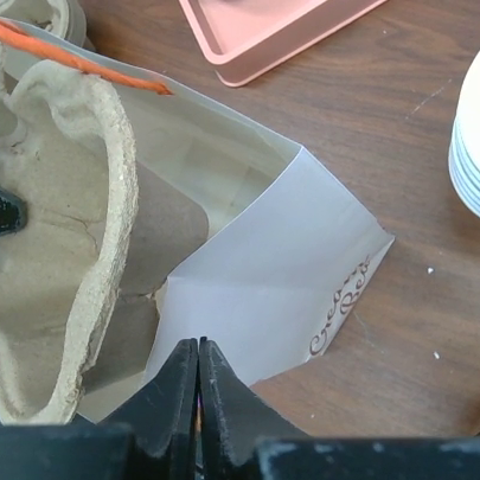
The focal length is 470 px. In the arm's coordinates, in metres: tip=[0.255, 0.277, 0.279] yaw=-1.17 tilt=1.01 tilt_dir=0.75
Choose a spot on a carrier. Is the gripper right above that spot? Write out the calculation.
Carrier: pixel (69, 237)
Spot straight below the gripper: (355, 326)
Gap right in the picture ≈ -0.059 m
Gap up in the picture ≈ 0.040 m
Picture right, in the arm's axes = (cos(yaw), sin(yaw)) = (cos(-1.17), sin(-1.17)) = (0.390, -0.921)
Picture up, in the arm's axes = (-sin(yaw), cos(yaw)) = (0.921, 0.390)
Move = gap right · picture right + gap up · picture up = -0.059 · (0.390, -0.921) + 0.040 · (0.921, 0.390) = (0.014, 0.070) m
Target = tip + move = (0.255, 0.277) + (0.014, 0.070) = (0.269, 0.347) m
Length of the move = √(0.014² + 0.070²) = 0.071 m
Lined up (within 0.02 m)? 0.071 ≥ 0.02, so no
